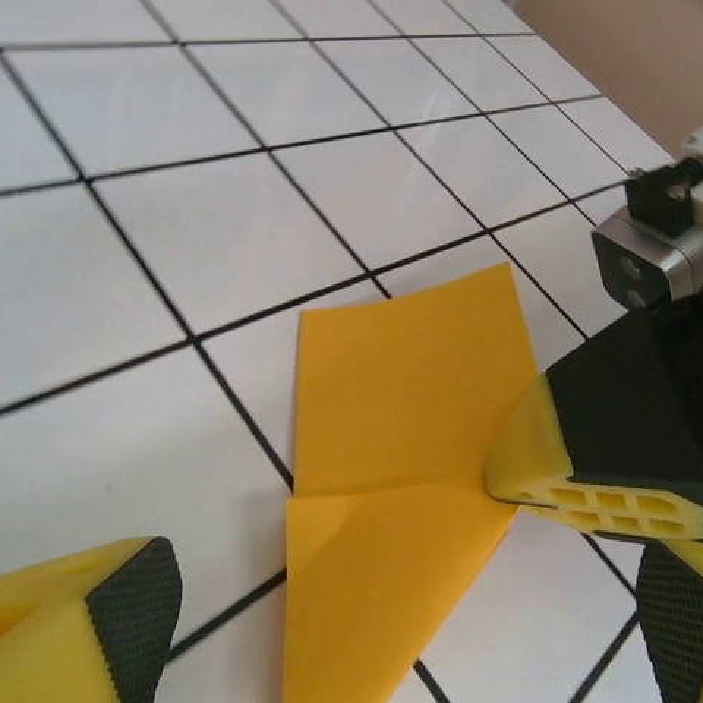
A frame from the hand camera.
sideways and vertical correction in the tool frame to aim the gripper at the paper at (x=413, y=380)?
Right 0.4 cm, down 5.1 cm.
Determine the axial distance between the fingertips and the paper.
15.6 cm.
